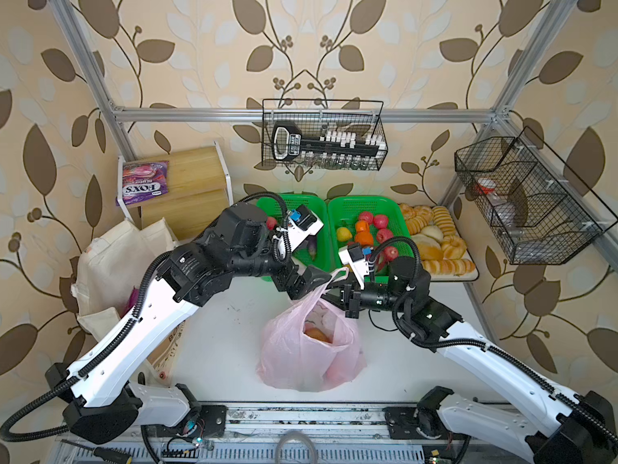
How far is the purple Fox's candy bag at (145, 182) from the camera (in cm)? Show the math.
Physical span ~ 12.6 cm
Edges: (121, 182), (169, 182)
Span in the image = 169 - 121 = 48 px
Focal length ~ 300 px
Distance = focal length * physical span / span in the image = 300 * 12.6 / 48 = 78.8 cm
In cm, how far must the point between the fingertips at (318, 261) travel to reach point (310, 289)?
7.4
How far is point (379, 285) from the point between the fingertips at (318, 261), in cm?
14.8
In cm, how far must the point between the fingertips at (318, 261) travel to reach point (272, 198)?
16.3
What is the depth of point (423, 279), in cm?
53.7
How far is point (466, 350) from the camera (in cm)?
49.7
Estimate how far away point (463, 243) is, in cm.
106.3
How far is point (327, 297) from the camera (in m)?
0.658
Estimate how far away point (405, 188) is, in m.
1.173
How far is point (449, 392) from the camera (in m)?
0.657
